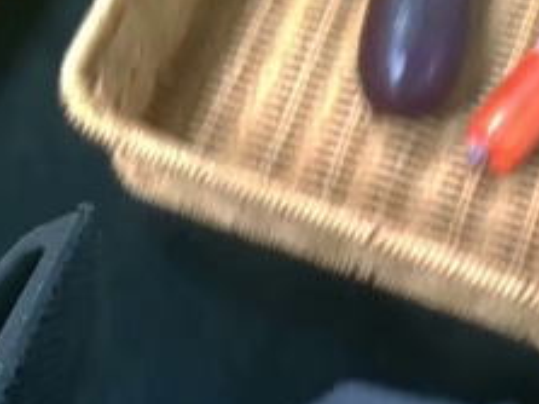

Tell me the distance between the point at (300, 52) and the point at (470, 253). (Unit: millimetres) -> 121
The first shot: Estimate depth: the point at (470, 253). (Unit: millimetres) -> 330
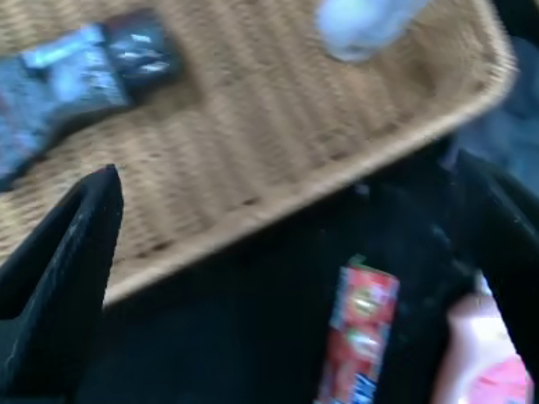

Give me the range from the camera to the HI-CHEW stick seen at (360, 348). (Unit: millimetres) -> 275
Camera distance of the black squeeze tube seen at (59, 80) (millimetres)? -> 230
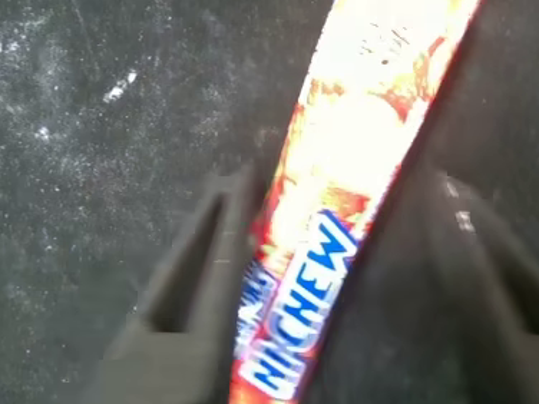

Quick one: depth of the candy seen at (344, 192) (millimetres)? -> 106
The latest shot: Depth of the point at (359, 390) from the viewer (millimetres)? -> 138
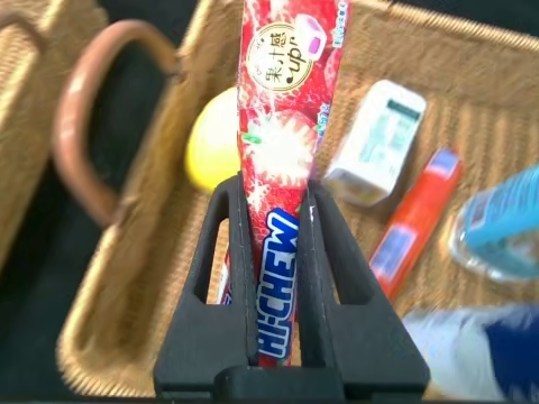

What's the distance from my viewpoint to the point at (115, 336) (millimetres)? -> 237
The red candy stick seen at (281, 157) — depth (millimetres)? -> 98
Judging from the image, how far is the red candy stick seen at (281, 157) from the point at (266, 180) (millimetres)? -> 7
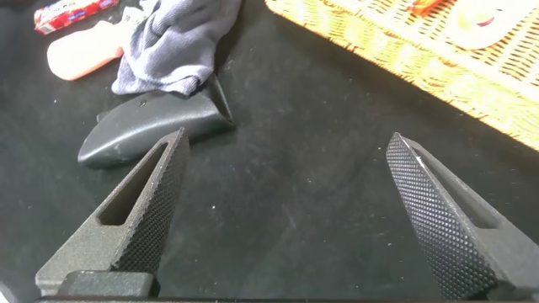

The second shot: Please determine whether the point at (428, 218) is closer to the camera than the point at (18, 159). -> nope
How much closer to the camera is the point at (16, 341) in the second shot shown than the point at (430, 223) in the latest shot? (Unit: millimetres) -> 24
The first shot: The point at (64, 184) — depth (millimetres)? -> 365
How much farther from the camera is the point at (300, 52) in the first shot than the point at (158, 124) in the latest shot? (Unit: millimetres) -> 82
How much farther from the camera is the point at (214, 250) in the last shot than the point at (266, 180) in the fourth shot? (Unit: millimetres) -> 188
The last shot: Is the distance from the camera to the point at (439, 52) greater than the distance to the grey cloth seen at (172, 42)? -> nope
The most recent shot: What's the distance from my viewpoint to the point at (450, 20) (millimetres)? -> 255
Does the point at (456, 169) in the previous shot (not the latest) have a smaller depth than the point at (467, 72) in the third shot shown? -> nope
